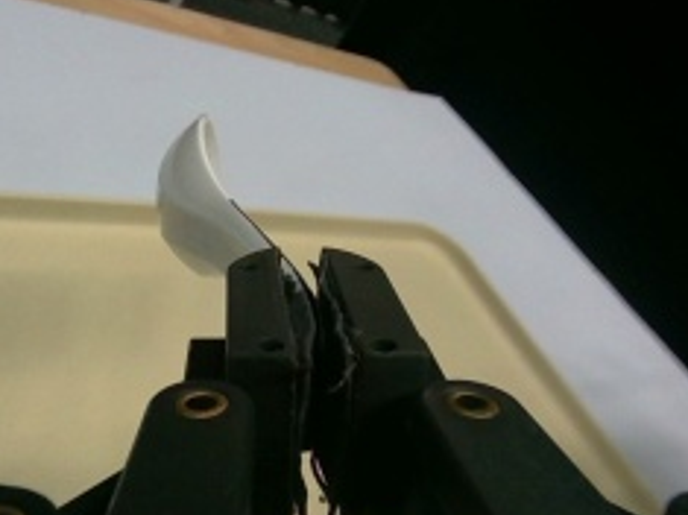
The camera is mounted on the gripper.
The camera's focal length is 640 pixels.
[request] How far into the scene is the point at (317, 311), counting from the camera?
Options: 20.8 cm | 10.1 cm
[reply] 10.1 cm
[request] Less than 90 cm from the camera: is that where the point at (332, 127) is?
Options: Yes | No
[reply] Yes
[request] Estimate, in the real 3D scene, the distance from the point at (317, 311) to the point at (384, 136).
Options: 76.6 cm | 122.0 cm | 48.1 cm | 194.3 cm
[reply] 48.1 cm
